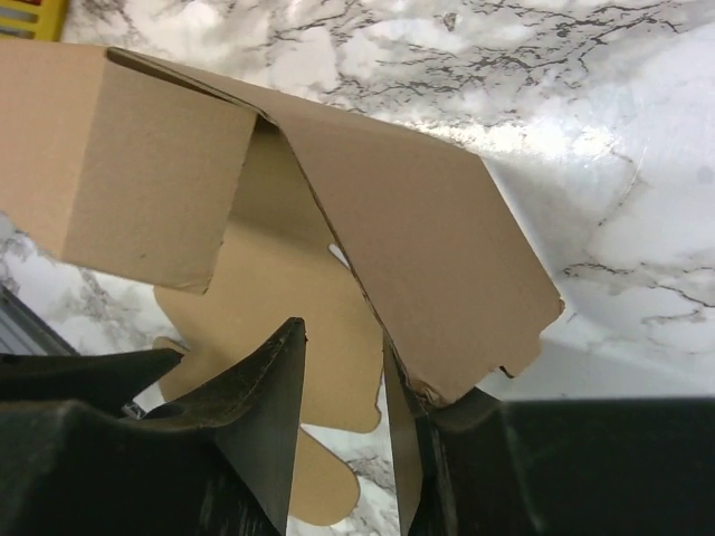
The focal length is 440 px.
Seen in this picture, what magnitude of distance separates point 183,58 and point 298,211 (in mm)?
131

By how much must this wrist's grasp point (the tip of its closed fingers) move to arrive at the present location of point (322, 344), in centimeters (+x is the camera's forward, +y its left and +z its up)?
(7.1, 1.3, -1.7)

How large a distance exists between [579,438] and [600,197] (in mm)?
128

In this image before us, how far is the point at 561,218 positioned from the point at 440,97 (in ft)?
0.212

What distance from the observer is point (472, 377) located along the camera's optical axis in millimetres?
89

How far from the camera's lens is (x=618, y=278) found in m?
0.139

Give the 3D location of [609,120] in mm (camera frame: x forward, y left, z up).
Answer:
(135, -77, 47)

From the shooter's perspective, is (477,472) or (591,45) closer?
(477,472)

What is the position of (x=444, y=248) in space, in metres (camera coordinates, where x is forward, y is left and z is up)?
(0.108, -0.021, 0.005)

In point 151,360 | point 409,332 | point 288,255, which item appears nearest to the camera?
point 409,332

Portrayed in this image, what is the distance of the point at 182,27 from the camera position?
0.852 ft

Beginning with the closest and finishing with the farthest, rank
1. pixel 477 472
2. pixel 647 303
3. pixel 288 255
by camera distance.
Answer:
pixel 477 472
pixel 647 303
pixel 288 255

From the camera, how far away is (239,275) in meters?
0.253

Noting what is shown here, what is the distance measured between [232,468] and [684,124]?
146 mm

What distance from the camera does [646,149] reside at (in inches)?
5.13

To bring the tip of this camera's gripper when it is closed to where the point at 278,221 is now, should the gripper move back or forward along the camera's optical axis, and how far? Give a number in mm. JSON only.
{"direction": "forward", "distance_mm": 79}

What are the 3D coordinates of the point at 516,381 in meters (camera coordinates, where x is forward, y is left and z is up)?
(0.163, -0.058, -0.041)

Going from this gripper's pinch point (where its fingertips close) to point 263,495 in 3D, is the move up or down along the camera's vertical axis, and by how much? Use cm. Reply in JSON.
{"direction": "down", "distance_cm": 2.6}

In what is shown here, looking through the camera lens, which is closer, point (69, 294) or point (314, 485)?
point (314, 485)

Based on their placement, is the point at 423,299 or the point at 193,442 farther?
the point at 423,299

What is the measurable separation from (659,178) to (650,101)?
0.075 ft

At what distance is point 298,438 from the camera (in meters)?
0.239

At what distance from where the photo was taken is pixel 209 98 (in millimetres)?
119

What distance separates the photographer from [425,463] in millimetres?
62

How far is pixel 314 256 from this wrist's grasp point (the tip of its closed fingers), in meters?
0.074

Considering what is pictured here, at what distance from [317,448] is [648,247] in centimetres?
17.9

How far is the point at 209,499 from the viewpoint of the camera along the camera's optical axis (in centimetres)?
6.1
